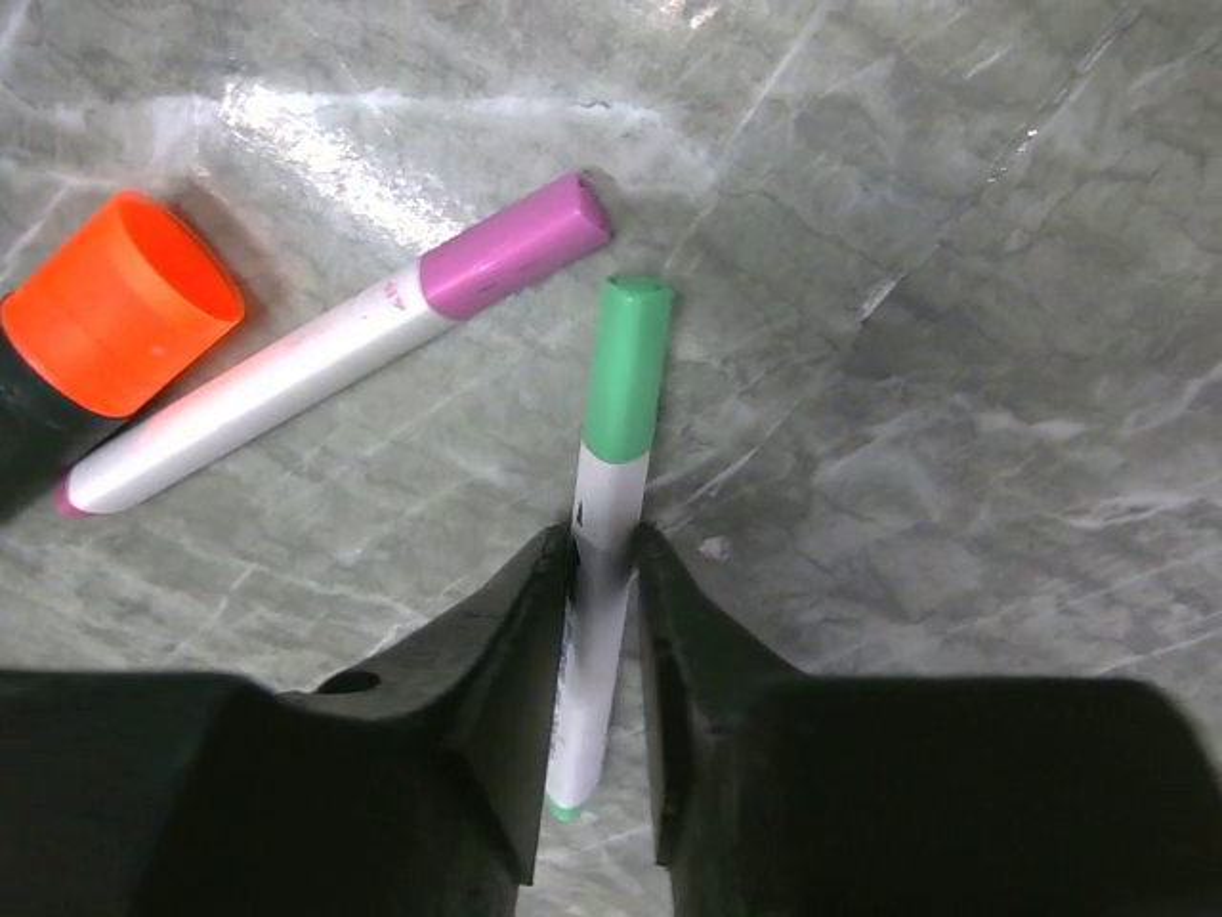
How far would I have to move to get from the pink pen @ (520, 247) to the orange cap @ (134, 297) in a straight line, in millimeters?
64

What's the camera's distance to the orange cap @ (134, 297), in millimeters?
121

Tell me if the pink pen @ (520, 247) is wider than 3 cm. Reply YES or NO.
NO

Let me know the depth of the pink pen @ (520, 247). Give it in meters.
0.119

